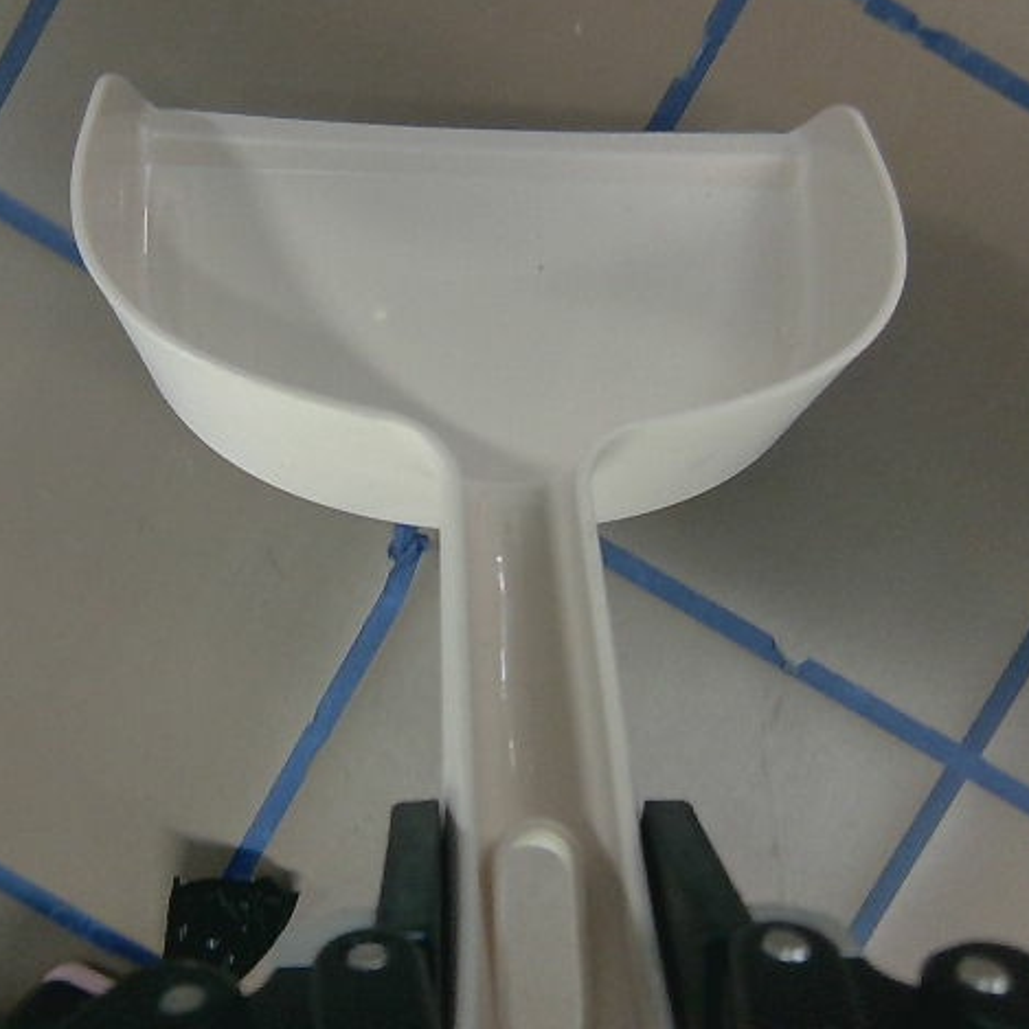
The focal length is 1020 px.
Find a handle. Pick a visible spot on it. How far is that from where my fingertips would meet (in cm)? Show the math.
Where the fingertips would meet: pixel (541, 871), depth ≈ 16.0 cm
Handle: pixel (536, 738), depth ≈ 15.8 cm
Forward = object depth - fingertip depth = 15.8 - 16.0 = -0.2 cm
Right of the fingertips ≈ -0.1 cm
Down from the fingertips ≈ -2.2 cm
Total distance = √(forward² + right² + down²) = √((-0.2)² + (-0.1)² + (-2.2)²) = 2.2 cm
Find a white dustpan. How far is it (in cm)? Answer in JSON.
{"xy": [496, 338], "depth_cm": 30.2}
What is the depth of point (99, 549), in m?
0.419
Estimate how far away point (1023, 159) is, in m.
0.409
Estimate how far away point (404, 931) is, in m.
0.115
